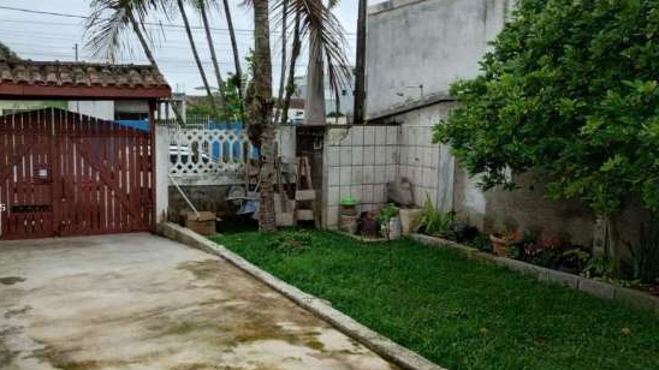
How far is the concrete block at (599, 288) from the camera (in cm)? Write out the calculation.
Edge pixels: (578, 284), (615, 292)
Physical span ≈ 35.8 cm
Span in the image = √((615 − 578)² + (292 − 284)²) = 38 px
Focal length ≈ 620 px
Distance from the camera = focal length × physical span ÷ span in the image = 620 × 35.8 ÷ 38 = 584.1 cm
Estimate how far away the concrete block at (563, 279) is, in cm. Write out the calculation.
Edge pixels: (550, 274), (580, 283)
Physical span ≈ 31.7 cm
Span in the image = √((580 − 550)² + (283 − 274)²) = 31 px
Distance from the camera = focal length × physical span ÷ span in the image = 620 × 31.7 ÷ 31 = 634.0 cm
